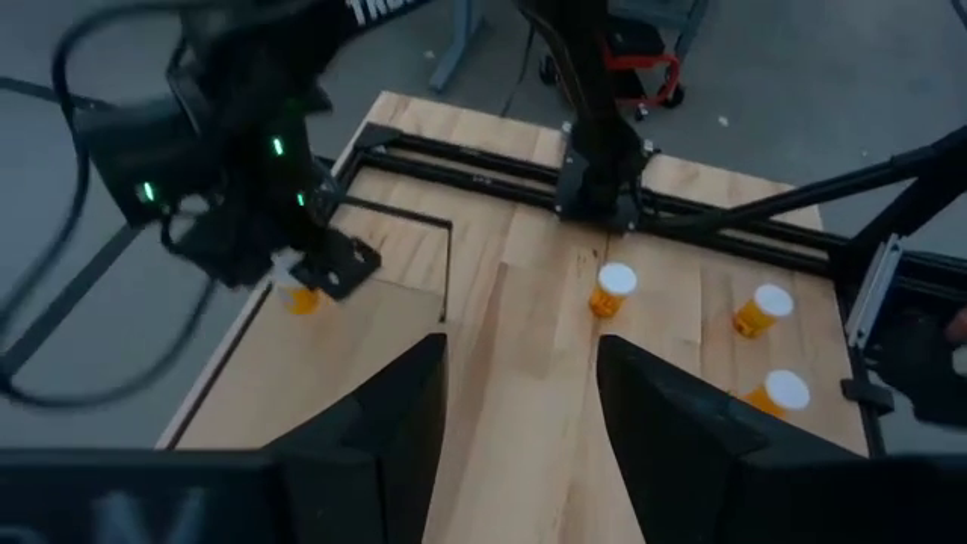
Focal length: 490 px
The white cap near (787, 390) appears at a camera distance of 20.6 in.
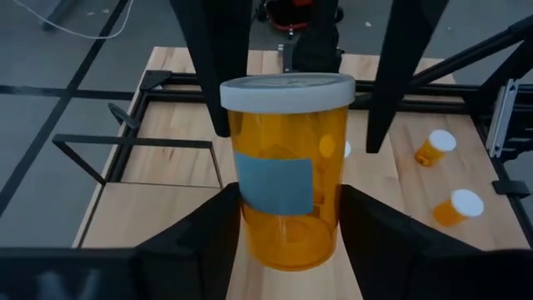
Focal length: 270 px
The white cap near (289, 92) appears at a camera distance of 2.9 in.
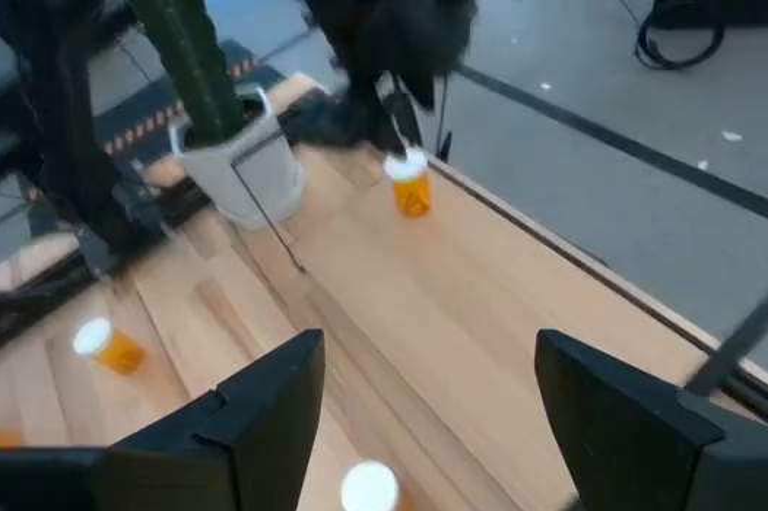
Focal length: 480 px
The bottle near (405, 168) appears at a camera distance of 19.7 in.
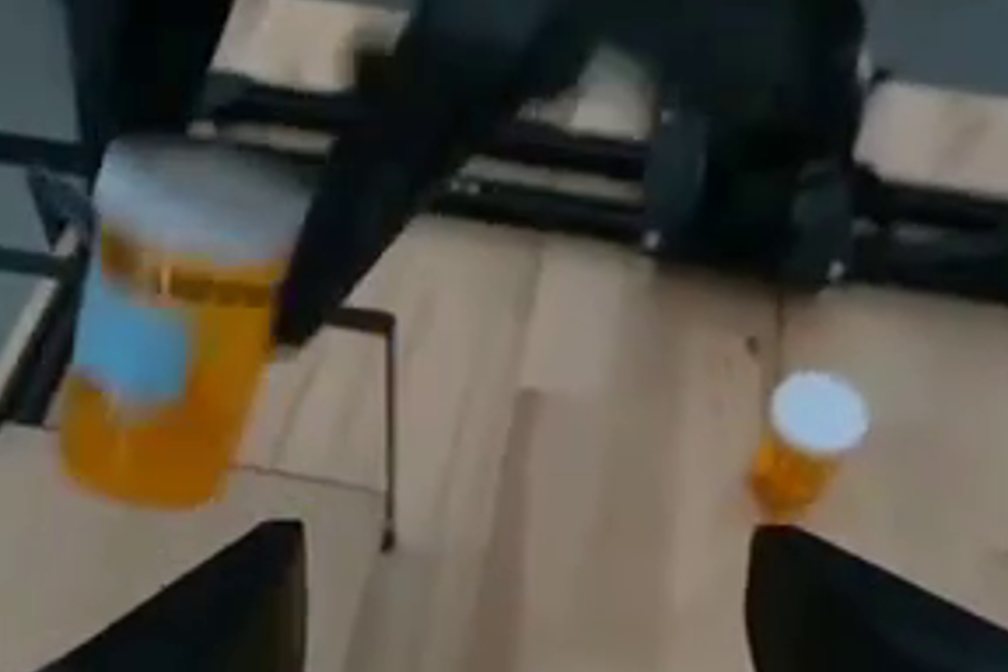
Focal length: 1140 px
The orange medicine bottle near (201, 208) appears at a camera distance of 8.4 in.
